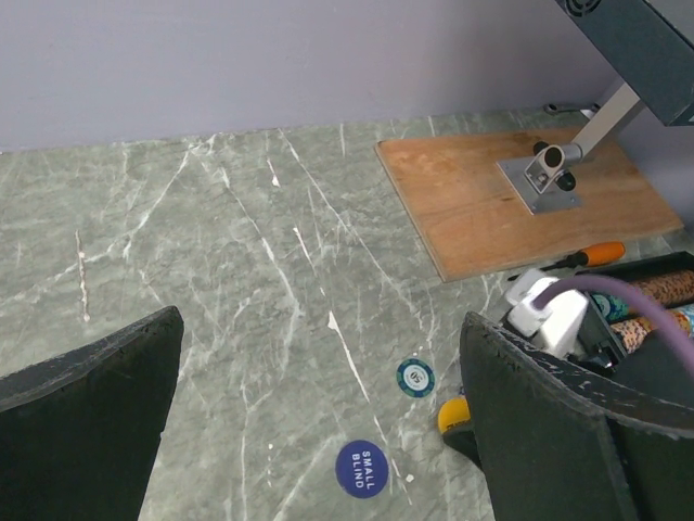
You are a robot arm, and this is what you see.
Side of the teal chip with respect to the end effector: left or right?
right
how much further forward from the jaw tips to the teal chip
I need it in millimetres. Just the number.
132
